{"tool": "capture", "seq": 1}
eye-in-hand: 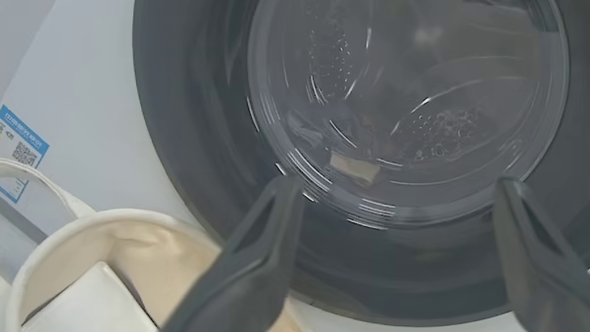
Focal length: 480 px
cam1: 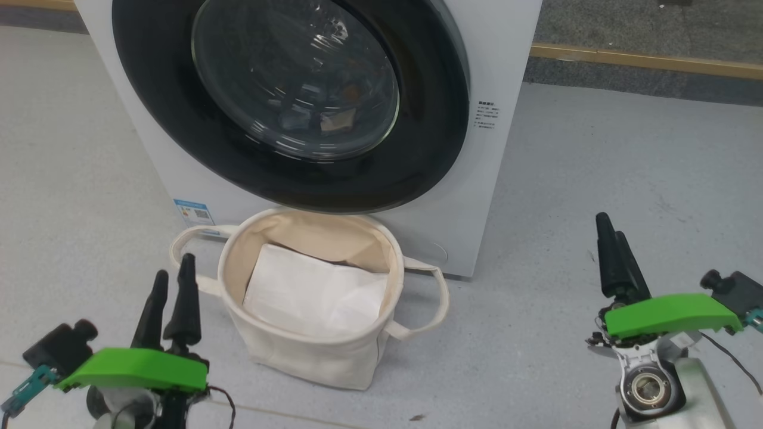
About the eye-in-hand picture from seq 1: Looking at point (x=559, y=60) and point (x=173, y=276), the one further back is point (x=173, y=276).
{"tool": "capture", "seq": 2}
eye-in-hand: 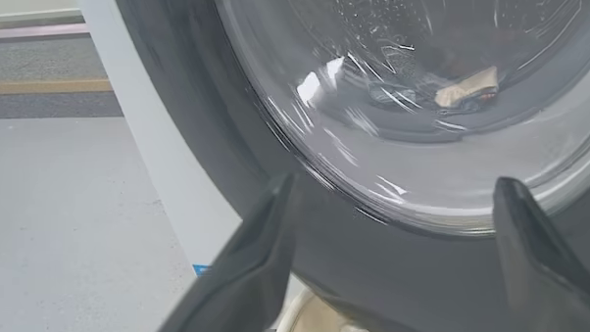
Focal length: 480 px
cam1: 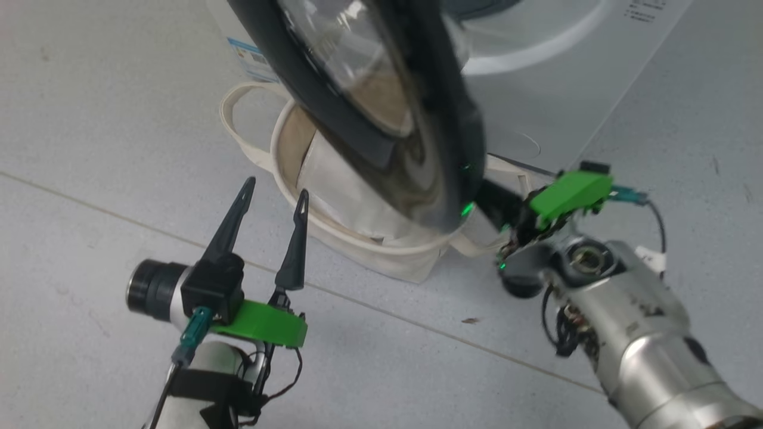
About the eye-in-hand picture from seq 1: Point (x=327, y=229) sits 47.5 cm from the camera.
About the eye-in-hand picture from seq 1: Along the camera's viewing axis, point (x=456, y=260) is 44.4 cm out.
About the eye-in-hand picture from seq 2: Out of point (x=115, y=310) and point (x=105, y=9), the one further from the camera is point (x=115, y=310).
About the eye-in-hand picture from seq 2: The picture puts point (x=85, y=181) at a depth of 120.6 cm.
